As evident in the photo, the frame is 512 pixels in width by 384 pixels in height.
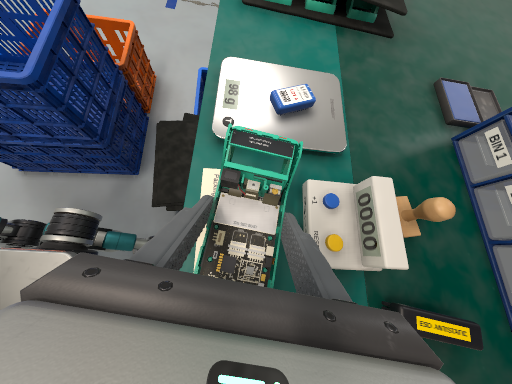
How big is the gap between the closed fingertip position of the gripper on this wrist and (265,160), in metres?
0.124

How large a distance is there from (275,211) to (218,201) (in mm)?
63

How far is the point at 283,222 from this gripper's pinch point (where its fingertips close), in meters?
0.040

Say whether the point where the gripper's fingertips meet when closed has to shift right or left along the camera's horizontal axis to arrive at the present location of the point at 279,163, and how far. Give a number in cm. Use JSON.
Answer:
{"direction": "right", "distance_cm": 4.7}

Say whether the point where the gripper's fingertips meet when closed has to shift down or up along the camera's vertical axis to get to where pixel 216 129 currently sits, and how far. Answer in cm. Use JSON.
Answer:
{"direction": "up", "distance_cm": 11.9}

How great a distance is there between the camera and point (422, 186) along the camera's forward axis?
0.330m

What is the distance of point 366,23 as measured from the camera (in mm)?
441

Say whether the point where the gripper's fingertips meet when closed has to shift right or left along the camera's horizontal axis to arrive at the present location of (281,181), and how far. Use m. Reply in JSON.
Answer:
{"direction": "right", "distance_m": 0.036}

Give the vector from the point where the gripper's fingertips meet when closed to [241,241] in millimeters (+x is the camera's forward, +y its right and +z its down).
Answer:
(-10, -6, 27)

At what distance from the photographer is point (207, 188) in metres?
0.276

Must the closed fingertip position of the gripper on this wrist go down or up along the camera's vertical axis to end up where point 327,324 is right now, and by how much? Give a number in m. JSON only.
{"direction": "down", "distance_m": 0.021}

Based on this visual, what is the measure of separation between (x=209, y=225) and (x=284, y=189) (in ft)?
0.302

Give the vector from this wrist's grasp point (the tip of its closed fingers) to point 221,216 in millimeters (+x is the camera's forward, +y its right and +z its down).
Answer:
(-8, -27, 1)

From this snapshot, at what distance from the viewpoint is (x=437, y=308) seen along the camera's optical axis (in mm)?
269

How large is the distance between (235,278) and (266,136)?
0.471 feet

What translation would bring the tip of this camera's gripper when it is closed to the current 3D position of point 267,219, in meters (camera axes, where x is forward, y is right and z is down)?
(-0.002, 0.022, 0.005)

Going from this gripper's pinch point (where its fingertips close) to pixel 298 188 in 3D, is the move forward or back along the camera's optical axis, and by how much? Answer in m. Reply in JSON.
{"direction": "forward", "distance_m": 0.089}

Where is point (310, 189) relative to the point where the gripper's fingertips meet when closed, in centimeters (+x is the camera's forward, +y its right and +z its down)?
(6.1, 8.6, -2.8)

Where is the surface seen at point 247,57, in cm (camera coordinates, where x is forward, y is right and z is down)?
(36.6, -1.6, -25.9)

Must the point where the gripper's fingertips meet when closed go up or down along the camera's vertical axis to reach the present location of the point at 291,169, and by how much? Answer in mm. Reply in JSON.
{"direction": "up", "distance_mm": 49}
